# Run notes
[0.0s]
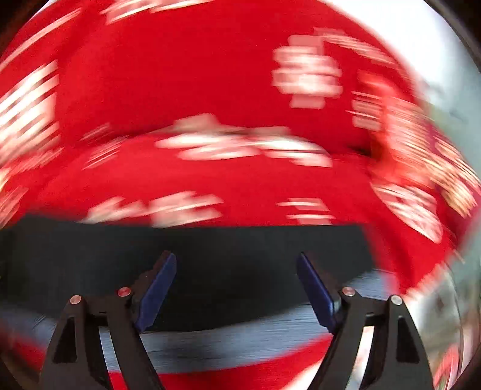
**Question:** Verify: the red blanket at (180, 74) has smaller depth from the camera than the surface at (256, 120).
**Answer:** yes

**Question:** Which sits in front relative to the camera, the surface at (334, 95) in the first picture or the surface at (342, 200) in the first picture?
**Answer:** the surface at (342, 200) in the first picture

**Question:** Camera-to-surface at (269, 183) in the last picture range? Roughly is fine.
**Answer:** 12 in

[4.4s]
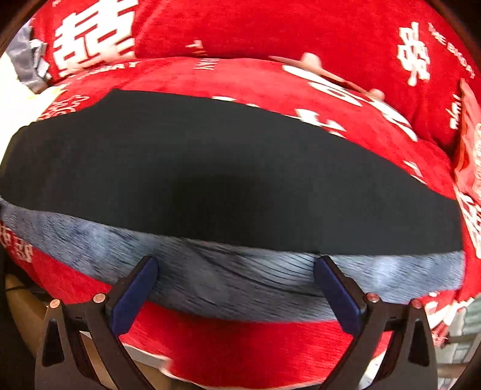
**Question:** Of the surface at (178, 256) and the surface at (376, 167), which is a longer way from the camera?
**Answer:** the surface at (376, 167)

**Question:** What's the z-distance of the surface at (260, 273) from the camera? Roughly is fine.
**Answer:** 4 in

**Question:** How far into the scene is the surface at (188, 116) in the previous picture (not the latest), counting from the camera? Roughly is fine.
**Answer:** 16 in

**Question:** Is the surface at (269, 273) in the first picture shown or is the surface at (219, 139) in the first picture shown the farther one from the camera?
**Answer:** the surface at (219, 139) in the first picture shown

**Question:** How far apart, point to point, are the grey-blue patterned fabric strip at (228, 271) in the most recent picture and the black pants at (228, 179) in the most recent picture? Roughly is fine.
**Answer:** 2 in

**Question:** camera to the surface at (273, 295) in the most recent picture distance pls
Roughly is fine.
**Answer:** 4 in

